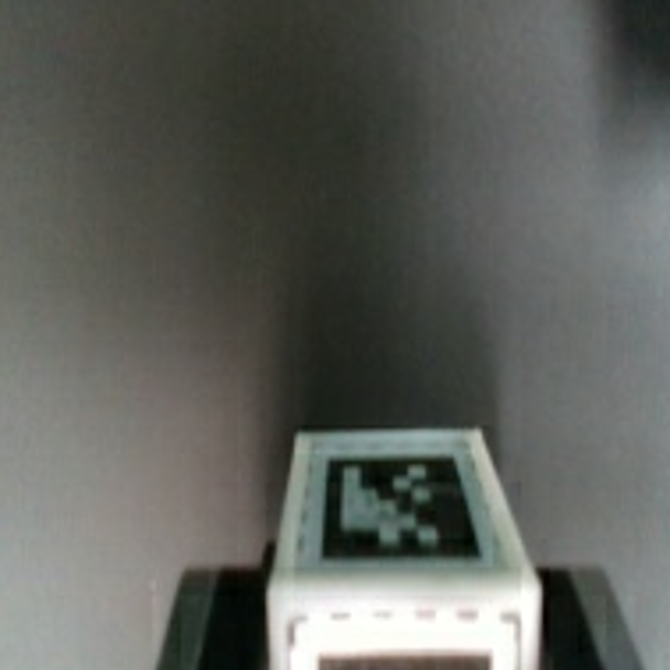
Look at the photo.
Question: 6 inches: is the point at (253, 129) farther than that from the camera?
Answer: Nope.

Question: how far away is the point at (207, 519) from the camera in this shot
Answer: 3.9 inches.

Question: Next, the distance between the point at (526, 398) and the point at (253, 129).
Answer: Just about 2.0 inches.

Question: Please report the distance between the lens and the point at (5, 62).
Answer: Roughly 3.6 inches from the viewpoint.

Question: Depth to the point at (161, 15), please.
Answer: The depth is 3.5 inches.

